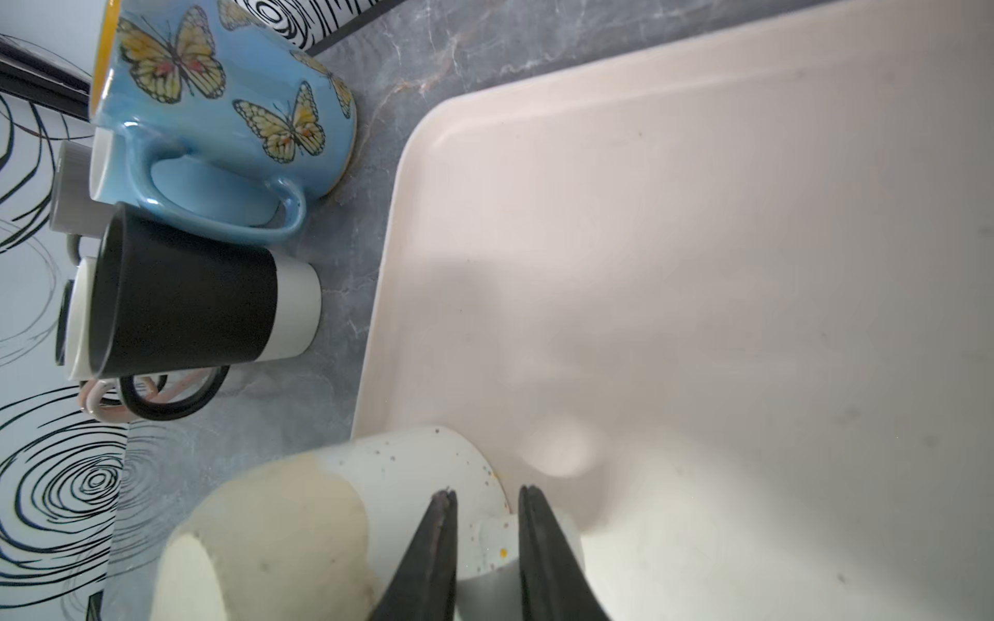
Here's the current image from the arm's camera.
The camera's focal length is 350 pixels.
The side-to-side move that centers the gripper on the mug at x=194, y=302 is 15.2 centimetres to the left.
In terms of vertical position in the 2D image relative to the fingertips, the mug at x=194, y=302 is further up.
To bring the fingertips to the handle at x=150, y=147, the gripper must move 16.7 centimetres to the left, 7.7 centimetres up and 13.0 centimetres forward.
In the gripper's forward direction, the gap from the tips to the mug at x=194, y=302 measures 10.5 centimetres.
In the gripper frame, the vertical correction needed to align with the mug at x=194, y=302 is 0.7 centimetres up.
